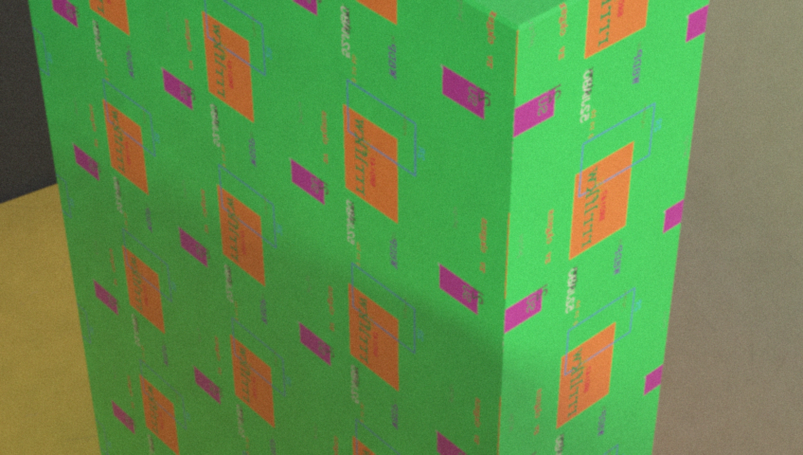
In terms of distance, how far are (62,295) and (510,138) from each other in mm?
395

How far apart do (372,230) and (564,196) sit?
0.172 feet

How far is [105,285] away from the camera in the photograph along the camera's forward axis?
526mm

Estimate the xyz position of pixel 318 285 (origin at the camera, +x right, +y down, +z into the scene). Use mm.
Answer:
(-20, 14, 423)

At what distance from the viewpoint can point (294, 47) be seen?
1.262 ft

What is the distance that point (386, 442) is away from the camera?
431 millimetres

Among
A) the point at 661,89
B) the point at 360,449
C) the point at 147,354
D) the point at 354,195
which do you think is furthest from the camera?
the point at 147,354

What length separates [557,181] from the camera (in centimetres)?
35.5

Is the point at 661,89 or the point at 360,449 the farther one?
the point at 360,449

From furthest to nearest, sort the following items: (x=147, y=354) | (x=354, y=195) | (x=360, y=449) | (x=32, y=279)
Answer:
(x=32, y=279)
(x=147, y=354)
(x=360, y=449)
(x=354, y=195)

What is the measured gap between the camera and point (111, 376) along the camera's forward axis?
55.5 cm

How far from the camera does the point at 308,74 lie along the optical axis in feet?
1.263

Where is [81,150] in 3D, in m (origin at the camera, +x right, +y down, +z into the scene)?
(-0.091, -0.022, 0.497)

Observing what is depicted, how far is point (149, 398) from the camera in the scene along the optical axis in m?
0.539

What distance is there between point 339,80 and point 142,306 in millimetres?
159

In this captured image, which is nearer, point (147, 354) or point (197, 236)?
point (197, 236)

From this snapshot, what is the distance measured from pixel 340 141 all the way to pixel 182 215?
0.091 meters

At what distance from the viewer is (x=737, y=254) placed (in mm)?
729

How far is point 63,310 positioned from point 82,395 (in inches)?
1.98

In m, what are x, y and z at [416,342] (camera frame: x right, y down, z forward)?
(0.003, 0.026, 0.399)

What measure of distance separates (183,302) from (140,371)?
0.179 ft

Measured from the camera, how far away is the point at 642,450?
1.451 ft
